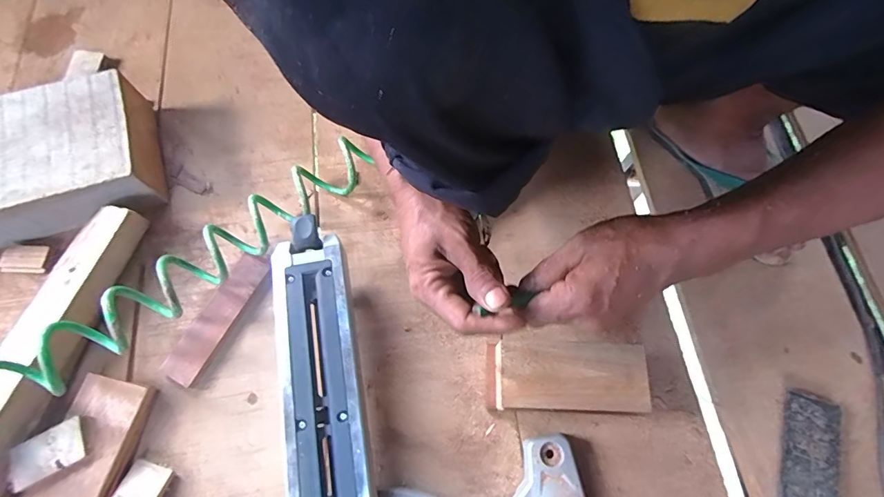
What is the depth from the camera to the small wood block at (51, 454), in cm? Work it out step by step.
Opposite edges: (7, 476), (83, 436)
True span across the view ≈ 7.8 cm
Span in pixels = √((83 − 7)² + (476 − 436)²) = 86 px
Focal length ≈ 430 px
Depth = focal length × true span / span in pixels = 430 × 7.8 / 86 = 39.0 cm
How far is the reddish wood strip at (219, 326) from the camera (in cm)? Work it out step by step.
Opposite edges: (261, 256), (174, 383)
True span across the view ≈ 16.5 cm
Span in pixels = √((261 − 174)² + (383 − 256)²) = 154 px
Depth = focal length × true span / span in pixels = 430 × 16.5 / 154 = 46.1 cm
